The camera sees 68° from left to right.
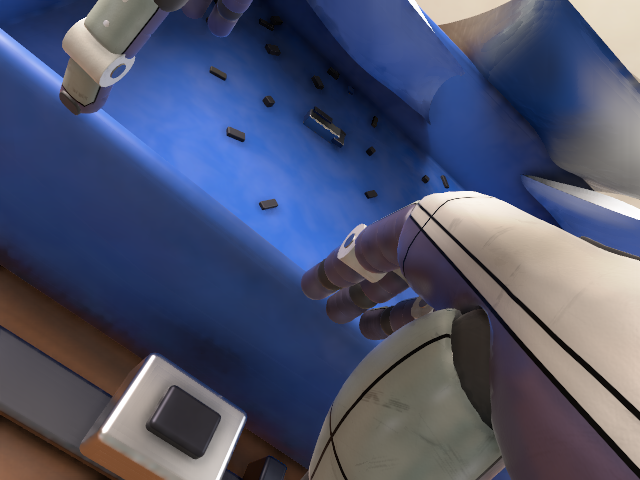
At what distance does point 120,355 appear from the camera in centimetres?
34.9

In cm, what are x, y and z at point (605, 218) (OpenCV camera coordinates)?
(39.2, -3.0, 65.5)

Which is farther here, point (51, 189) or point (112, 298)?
point (112, 298)

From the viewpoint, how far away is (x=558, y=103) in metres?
0.647

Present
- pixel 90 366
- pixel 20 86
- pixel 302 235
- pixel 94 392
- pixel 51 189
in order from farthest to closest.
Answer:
pixel 302 235, pixel 90 366, pixel 94 392, pixel 51 189, pixel 20 86

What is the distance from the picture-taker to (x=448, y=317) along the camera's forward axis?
3.36 inches

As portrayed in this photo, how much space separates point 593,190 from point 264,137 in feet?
1.877

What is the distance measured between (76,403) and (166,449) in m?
0.083

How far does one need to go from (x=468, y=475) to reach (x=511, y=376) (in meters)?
0.023

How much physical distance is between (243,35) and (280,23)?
10.4 centimetres

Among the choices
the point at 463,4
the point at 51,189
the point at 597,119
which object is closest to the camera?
the point at 51,189

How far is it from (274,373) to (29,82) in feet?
0.706

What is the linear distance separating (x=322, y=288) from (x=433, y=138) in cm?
67.2

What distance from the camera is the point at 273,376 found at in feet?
1.048

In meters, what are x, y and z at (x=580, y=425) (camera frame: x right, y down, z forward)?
(0.031, 0.022, 0.056)

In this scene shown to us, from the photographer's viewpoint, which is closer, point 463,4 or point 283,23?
point 283,23

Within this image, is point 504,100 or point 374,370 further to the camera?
point 504,100

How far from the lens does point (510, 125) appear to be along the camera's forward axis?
2.492 feet

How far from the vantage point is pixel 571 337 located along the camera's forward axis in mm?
63

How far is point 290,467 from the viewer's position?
0.388 metres

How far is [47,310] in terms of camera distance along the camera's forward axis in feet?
1.095

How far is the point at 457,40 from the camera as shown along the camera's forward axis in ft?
2.469

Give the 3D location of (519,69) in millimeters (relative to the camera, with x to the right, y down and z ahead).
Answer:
(278, -237, 663)
